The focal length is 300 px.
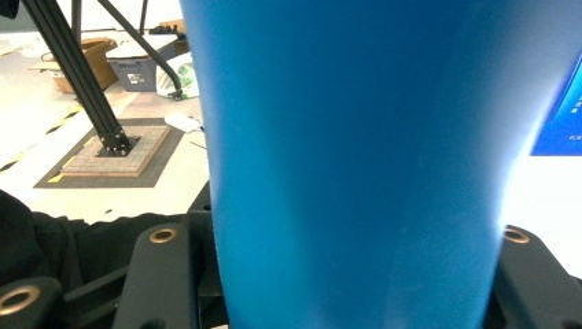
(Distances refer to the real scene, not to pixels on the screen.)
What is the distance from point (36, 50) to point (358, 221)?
4327 mm

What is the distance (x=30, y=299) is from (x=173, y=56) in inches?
94.72

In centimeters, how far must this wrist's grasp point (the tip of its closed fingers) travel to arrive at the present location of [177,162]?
152.9

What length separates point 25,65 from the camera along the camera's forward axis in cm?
285.1

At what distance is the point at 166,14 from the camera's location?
2586mm

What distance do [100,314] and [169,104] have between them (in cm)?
215.8

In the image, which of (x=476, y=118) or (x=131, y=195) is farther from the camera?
(x=131, y=195)

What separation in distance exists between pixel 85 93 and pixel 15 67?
7.752ft

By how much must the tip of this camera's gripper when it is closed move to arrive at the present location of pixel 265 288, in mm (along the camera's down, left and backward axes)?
(17, 14, 56)

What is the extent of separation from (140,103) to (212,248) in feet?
7.49

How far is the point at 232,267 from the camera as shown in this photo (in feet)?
0.20

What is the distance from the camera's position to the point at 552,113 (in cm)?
32.0

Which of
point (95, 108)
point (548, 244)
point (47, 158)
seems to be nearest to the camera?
point (548, 244)

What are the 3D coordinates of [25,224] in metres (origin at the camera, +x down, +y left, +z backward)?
(0.062, 0.272, -0.303)

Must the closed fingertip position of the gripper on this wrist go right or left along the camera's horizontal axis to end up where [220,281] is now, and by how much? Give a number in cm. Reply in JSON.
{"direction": "left", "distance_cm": 2.7}

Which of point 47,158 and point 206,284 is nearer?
point 206,284

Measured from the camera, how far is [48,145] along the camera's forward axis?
1.71 meters

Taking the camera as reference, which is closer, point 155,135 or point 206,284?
point 206,284

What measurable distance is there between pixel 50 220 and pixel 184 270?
1.366ft

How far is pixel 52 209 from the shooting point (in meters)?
1.31

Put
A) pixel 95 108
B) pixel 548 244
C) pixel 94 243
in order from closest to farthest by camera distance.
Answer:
pixel 548 244 → pixel 94 243 → pixel 95 108

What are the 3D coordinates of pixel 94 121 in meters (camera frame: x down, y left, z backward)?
(-0.201, 0.922, -1.390)

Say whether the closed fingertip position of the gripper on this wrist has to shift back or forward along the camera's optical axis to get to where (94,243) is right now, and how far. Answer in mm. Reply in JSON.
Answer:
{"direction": "forward", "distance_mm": 261}

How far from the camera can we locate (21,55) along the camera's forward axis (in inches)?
121.39

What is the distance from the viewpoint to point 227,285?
0.216 ft

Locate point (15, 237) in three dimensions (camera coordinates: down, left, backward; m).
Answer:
(0.071, 0.263, -0.284)

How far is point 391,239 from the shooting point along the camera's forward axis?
47 mm
